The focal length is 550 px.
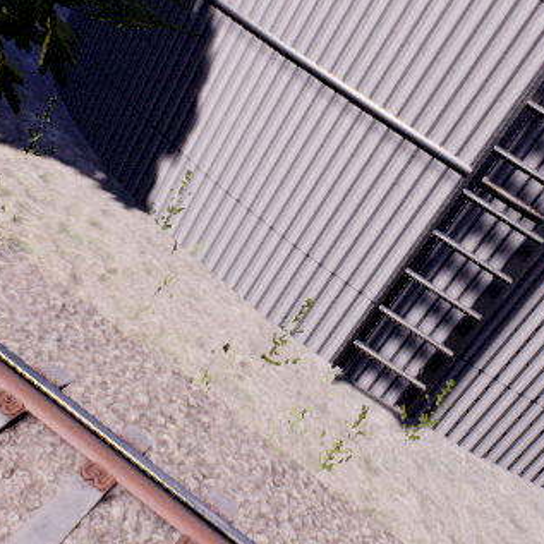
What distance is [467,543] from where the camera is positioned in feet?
17.7

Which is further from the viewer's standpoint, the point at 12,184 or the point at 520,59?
the point at 12,184

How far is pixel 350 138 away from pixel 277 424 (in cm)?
306

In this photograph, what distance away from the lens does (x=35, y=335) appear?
4.60 m

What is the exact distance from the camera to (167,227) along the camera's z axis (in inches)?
273

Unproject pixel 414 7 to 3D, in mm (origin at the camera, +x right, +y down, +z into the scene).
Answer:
(1470, -2731, 5294)

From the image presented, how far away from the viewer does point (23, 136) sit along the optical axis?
24.4 ft

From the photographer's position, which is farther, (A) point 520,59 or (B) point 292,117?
(B) point 292,117

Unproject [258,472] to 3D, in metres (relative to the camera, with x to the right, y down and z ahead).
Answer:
(-0.09, 1.59, 4.66)

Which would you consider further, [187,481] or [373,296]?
[373,296]

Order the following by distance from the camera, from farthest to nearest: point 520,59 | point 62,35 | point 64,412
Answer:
1. point 62,35
2. point 520,59
3. point 64,412

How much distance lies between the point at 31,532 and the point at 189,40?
557 cm

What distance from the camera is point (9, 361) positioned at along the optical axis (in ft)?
12.9

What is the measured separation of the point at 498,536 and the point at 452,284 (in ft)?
8.45

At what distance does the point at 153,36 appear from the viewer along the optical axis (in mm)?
7279

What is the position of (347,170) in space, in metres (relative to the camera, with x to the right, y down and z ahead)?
(0.85, -1.15, 5.98)

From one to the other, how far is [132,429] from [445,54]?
4468 mm

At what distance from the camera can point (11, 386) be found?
3.97 m

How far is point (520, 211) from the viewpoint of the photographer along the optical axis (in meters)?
5.49

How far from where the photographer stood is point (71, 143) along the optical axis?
26.2 ft

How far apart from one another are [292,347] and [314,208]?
1.67 meters

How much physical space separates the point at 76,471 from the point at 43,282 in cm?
206

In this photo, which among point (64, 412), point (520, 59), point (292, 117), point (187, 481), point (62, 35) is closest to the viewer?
point (64, 412)
